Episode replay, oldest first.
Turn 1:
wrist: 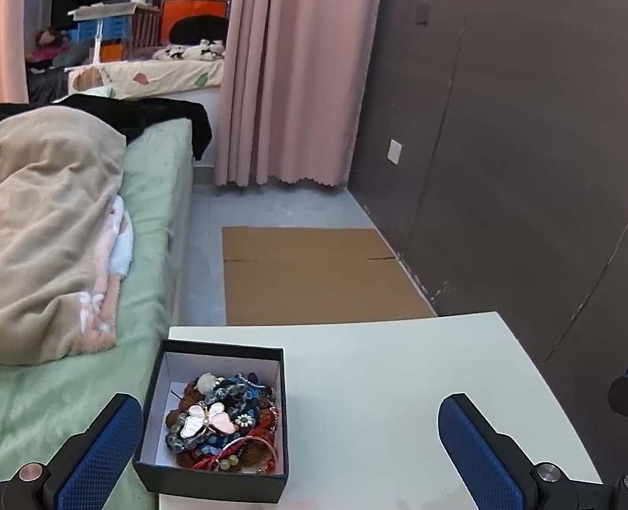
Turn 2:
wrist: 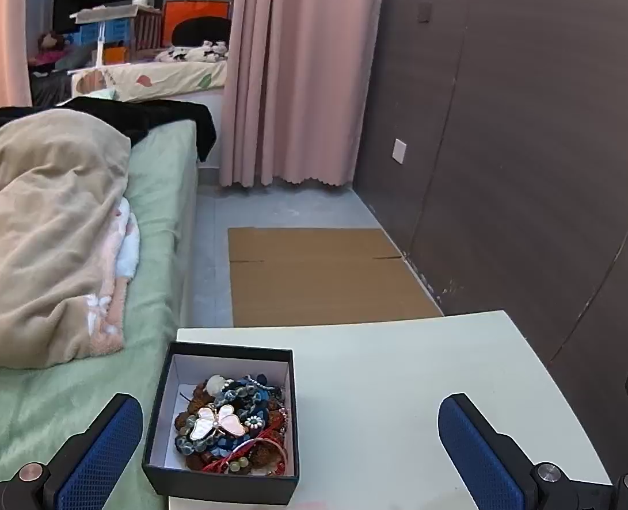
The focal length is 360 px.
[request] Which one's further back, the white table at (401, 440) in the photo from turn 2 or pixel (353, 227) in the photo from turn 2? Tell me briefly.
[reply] Pixel (353, 227) in the photo from turn 2.
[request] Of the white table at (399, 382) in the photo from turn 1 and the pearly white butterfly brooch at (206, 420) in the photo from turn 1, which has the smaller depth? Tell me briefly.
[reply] the pearly white butterfly brooch
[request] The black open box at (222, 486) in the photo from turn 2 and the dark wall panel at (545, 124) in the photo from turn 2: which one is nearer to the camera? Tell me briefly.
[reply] I'd say the black open box.
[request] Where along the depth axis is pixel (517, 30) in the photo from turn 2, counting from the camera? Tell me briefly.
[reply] I'd estimate 71.6 centimeters.
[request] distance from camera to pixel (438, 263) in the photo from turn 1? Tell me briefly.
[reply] It's roughly 115.5 centimeters from the lens.
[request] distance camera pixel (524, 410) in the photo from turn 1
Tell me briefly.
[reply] The depth is 32.4 centimeters.
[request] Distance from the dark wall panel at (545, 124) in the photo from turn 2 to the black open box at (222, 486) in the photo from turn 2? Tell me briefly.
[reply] About 94.7 centimeters apart.
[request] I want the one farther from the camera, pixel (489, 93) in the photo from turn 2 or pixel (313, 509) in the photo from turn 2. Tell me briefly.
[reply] Pixel (489, 93) in the photo from turn 2 is deeper.
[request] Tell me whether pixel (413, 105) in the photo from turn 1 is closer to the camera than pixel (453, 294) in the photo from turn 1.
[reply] No.
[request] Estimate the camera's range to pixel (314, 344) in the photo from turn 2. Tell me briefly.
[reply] Roughly 37.2 centimeters.
